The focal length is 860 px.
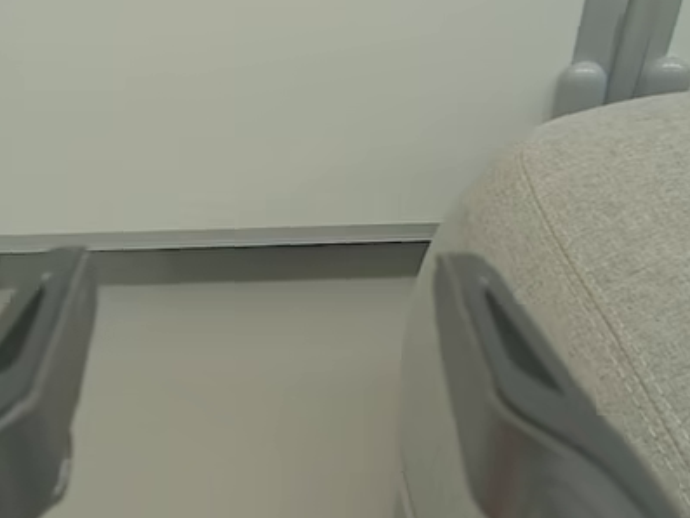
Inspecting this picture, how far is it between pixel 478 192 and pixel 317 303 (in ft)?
1.31

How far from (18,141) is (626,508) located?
699 mm

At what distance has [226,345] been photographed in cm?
76.8

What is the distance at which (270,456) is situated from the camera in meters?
0.67

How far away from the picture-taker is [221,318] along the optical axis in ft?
2.60

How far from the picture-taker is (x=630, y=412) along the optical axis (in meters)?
0.30

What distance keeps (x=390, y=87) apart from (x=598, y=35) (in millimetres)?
169

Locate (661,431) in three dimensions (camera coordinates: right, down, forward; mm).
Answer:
(101, 56, 294)

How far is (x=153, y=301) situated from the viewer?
0.81 m

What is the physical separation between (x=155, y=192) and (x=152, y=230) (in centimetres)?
4.2

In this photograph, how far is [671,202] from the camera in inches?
14.26

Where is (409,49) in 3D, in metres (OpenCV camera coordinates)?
(0.051, -0.168, 0.687)

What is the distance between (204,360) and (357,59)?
0.29 metres

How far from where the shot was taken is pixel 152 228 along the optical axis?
2.517 feet

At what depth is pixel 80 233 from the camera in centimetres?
76.0

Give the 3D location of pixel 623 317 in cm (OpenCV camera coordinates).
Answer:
(10.1, 2.1, 33.1)

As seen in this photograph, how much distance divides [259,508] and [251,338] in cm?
18.0

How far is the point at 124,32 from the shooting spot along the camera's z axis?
0.65 m
